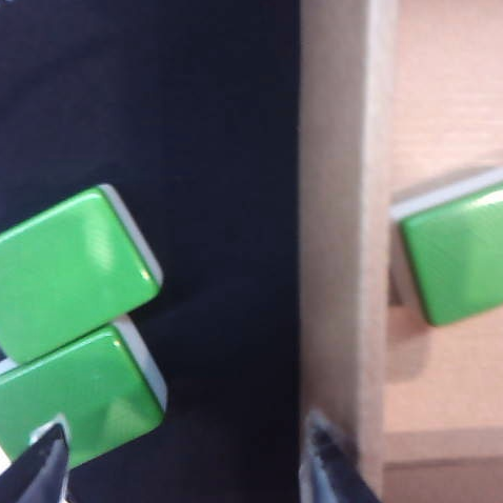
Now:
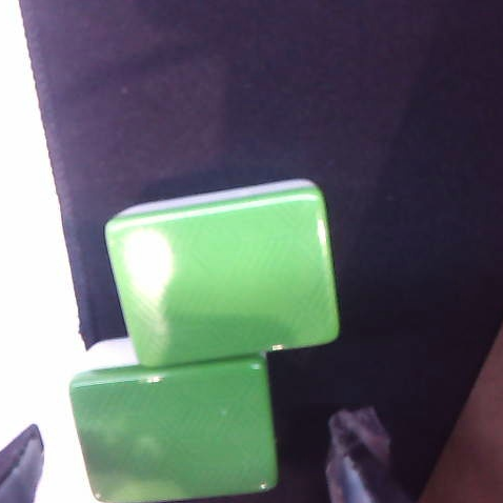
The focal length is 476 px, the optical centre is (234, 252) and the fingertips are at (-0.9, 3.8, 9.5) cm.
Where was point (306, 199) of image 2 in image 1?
[90, 198]
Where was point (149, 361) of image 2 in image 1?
[23, 358]
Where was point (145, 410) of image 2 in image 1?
[35, 397]
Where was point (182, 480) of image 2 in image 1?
[87, 443]
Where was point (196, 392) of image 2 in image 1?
[68, 368]
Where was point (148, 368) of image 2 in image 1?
[26, 364]
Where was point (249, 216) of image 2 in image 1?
[51, 224]
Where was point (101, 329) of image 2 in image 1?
out of view
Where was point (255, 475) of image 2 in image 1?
[141, 418]
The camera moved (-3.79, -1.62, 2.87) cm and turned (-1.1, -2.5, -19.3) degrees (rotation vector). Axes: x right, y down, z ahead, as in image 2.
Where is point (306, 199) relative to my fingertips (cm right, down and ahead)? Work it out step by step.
In image 1: (90, 198)
Lens distortion: small
Corrected for the turn = (90, 198) rotated by (1.1, 2.5, 19.3) degrees = (139, 149)
Parallax in x = 139 - 306 = -167 px
Pixels from centre = 139 - 234 = -95 px
Depth = (focal length * move right - pixels from centre * move ahead) / parallax = (476 * (-3.79) - (-95) * 2.87) / (-167) = (-1804.04 - (-272.65)) / (-167) = -1531.39 / (-167) = 9.2 cm
Right of the camera = (x - centre x) * depth / focal length = (306 - 234) * 9.2 / 476 = 1.4 cm
Down from the camera = (y - centre y) * depth / focal length = (199 - 252) * 9.2 / 476 = -1.0 cm
Offset = (right, down, depth) - fingertips = (1.4, -1.0, 9.2) - (-0.9, 3.8, 9.5) = (2.3, -4.8, -0.3) cm
Between the fingers? no
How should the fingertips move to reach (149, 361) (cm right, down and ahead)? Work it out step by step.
In image 1: (23, 358)
Lens distortion: small
Corrected for the turn = (23, 358) rotated by (1.1, 2.5, 19.3) degrees = (27, 276)
Parallax in x = 27 - 149 = -122 px
Pixels from centre = 27 - 234 = -207 px
Depth = (focal length * move right - pixels from centre * move ahead) / parallax = (476 * (-3.79) - (-207) * 2.87) / (-122) = (-1804.04 - (-594.09)) / (-122) = -1209.95 / (-122) = 9.9 cm
Right of the camera = (x - centre x) * depth / focal length = (149 - 234) * 9.9 / 476 = -1.8 cm
Down from the camera = (y - centre y) * depth / focal length = (361 - 252) * 9.9 / 476 = 2.3 cm
Offset = (right, down, depth) - fingertips = (-1.8, 2.3, 9.9) - (-0.9, 3.8, 9.5) = (-0.9, -1.5, 0.4) cm
Between the fingers? maybe
